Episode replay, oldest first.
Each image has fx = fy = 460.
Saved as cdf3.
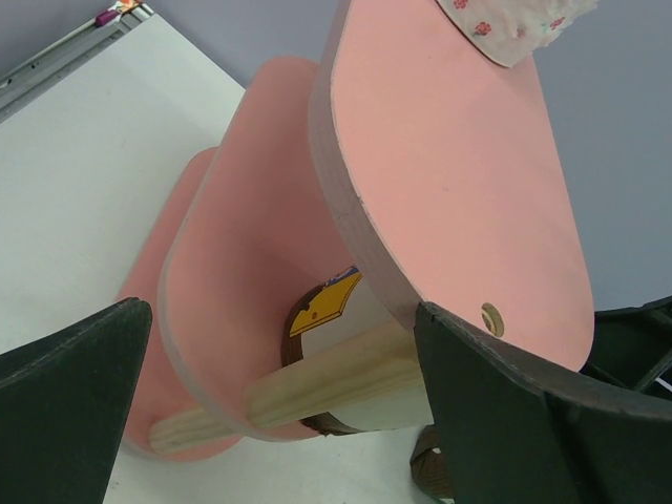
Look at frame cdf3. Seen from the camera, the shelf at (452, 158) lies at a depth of 0.211m.
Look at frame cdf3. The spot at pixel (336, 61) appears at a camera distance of 0.182m.
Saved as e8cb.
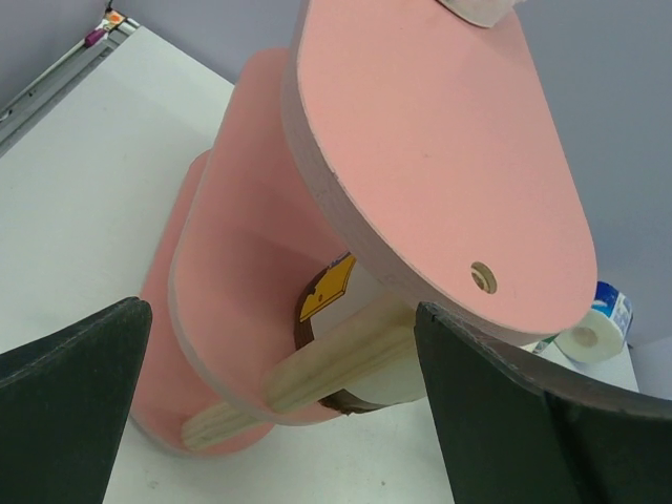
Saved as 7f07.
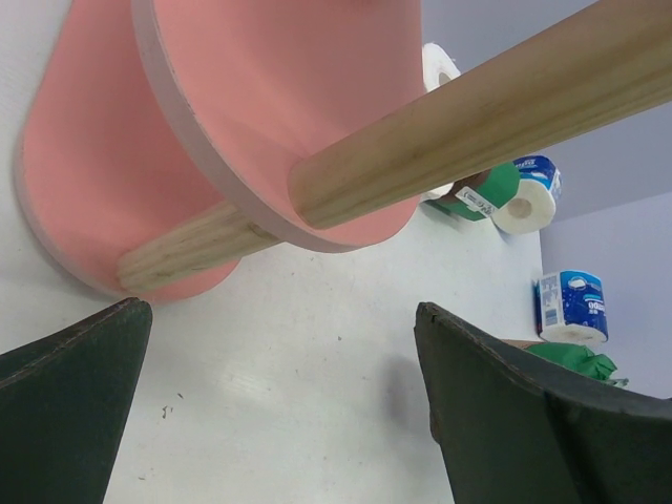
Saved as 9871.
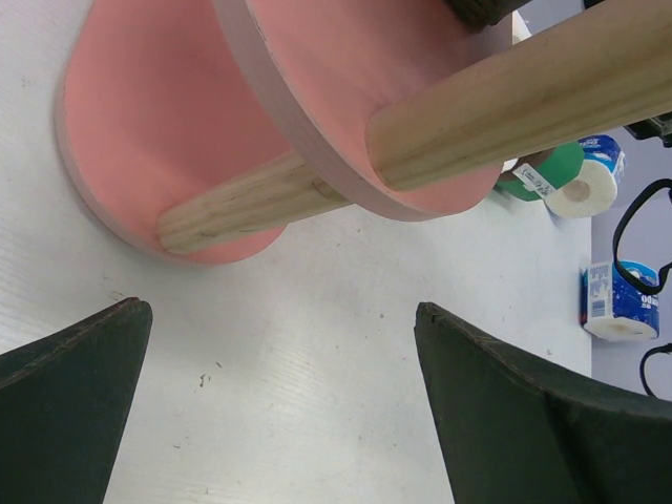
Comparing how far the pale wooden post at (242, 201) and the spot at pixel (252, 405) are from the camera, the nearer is the pale wooden post at (242, 201).
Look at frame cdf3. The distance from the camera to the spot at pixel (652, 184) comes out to 0.679m.
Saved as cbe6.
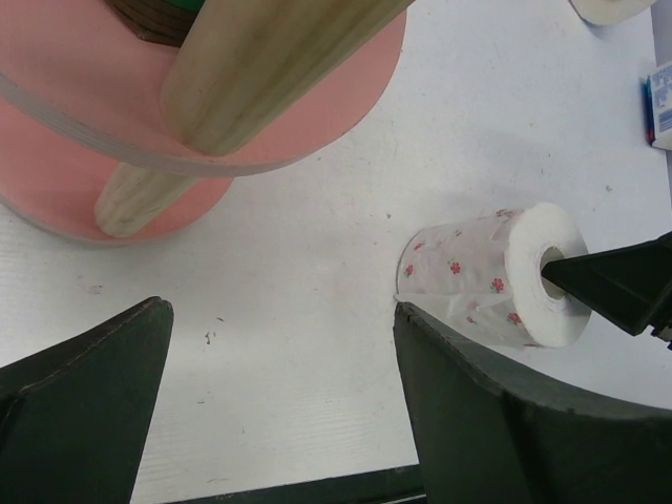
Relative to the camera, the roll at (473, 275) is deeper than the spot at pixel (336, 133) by 0.192m.
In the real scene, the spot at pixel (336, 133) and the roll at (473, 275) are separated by 0.226m, point to point.
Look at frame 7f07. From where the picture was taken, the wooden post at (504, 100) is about 0.127m away.
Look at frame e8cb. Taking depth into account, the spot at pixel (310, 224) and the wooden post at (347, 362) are 0.178m apart.
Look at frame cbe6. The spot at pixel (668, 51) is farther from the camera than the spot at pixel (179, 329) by 0.510m.
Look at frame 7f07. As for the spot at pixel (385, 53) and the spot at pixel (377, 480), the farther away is the spot at pixel (377, 480).
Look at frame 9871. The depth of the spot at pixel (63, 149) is 0.244m.
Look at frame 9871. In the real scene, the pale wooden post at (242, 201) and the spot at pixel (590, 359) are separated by 0.832m, point to point.
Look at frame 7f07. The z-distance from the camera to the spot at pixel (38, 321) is 0.267m.
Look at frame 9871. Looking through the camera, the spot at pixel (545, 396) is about 0.077m away.
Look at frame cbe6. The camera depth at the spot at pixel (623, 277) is 0.336m.
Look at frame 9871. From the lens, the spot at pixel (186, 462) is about 0.287m away.
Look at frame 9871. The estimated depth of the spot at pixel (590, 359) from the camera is 0.840m.
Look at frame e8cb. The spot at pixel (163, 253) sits 0.480m from the camera.
